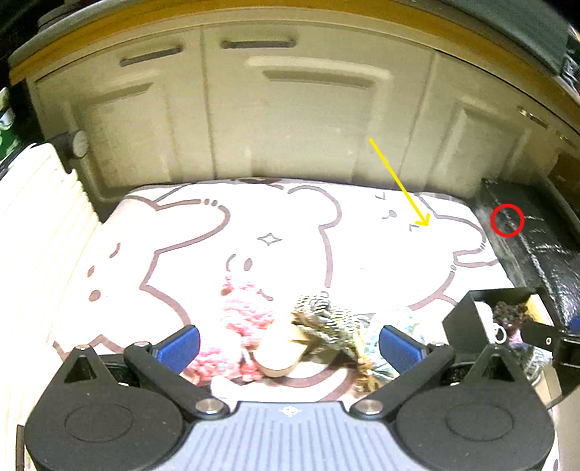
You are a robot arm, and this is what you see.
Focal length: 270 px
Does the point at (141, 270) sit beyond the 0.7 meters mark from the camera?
no
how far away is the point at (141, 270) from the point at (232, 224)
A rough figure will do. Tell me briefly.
Looks like 0.16 meters.
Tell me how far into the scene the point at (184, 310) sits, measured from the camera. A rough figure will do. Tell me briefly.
Roughly 0.31 meters.
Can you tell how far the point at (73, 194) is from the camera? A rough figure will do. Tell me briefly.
0.33 meters from the camera.
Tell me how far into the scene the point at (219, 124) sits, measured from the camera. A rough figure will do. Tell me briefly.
Estimated at 0.40 meters.
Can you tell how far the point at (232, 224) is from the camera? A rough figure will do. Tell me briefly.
About 0.41 meters from the camera.
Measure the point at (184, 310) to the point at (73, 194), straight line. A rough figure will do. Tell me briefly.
Best guess: 0.28 meters.
